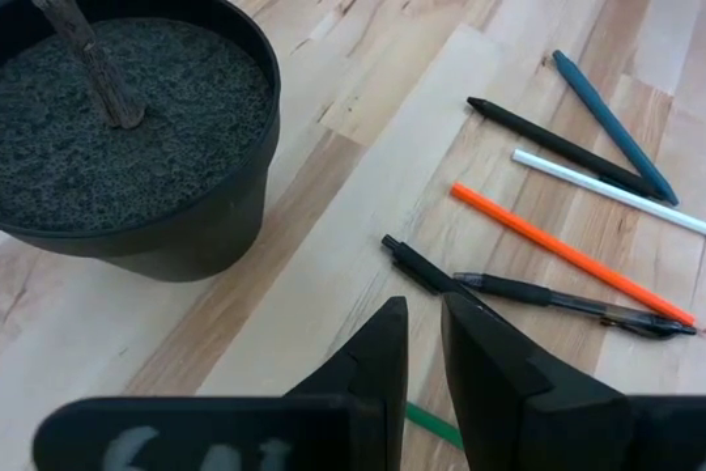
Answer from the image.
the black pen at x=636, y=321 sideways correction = 13 cm to the right
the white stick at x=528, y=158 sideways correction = 9 cm to the right
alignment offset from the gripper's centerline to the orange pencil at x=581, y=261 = 11 cm to the right, 4 cm down
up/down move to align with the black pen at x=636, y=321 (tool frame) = 7 cm down
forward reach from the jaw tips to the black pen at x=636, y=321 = 11 cm
